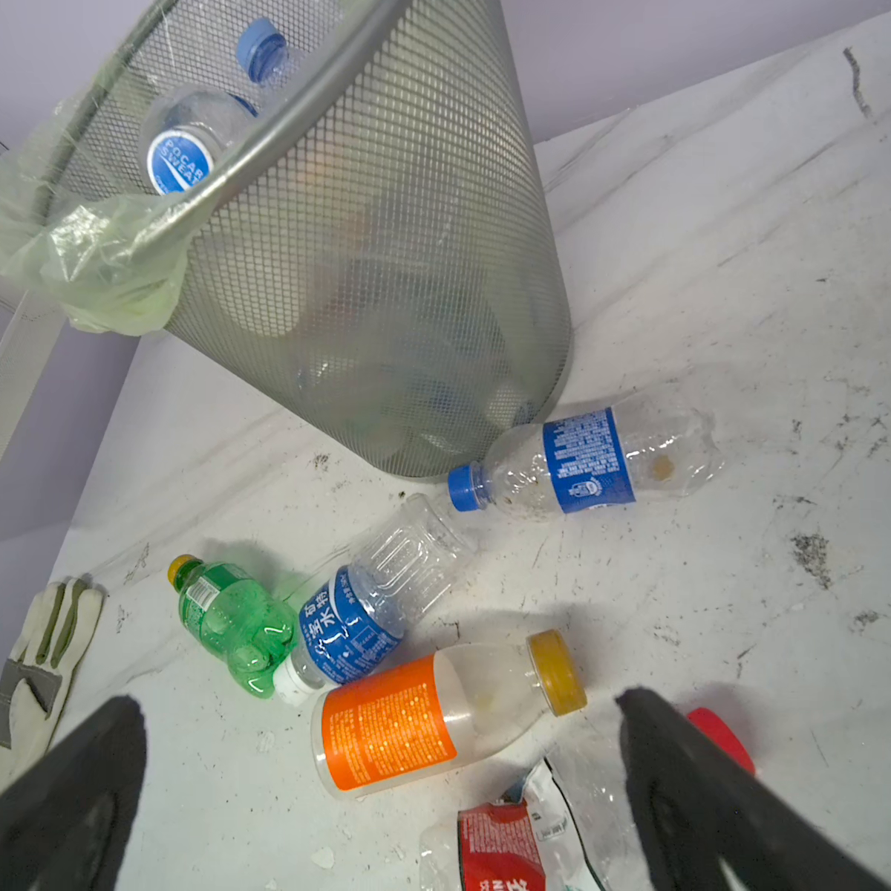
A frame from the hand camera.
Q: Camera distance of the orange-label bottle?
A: 0.285 m.
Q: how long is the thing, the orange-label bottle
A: 0.075 m.
